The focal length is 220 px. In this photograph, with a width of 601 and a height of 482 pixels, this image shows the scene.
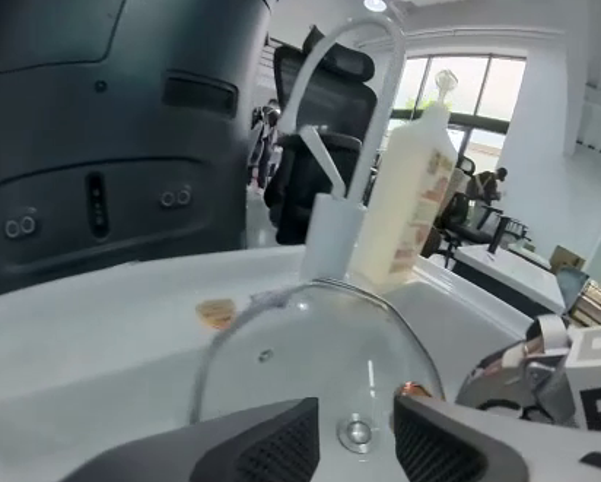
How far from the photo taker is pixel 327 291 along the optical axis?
24.8 cm

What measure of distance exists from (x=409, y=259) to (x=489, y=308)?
0.16 meters

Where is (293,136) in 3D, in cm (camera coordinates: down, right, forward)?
(-23.2, -2.1, 49.6)

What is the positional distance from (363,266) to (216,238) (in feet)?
0.94

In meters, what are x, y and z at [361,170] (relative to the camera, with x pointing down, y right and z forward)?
(-0.077, 0.061, 0.228)

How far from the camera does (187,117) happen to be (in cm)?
32.6

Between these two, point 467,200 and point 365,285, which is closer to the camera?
point 365,285

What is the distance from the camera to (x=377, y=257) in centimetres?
29.6

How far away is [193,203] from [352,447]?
44.1 cm

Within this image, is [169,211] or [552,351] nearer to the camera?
[552,351]

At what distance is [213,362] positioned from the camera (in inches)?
6.85

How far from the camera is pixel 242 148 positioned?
0.43 meters

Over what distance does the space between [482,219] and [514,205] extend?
2.10m

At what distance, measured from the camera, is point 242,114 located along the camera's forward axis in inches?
15.89

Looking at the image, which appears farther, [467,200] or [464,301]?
[467,200]

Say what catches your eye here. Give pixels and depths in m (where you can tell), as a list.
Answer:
- glass pot lid (309, 357)
- pale bottle (404, 203): 0.264 m

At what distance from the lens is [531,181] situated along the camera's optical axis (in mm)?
2519

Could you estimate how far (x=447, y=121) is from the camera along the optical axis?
0.25m
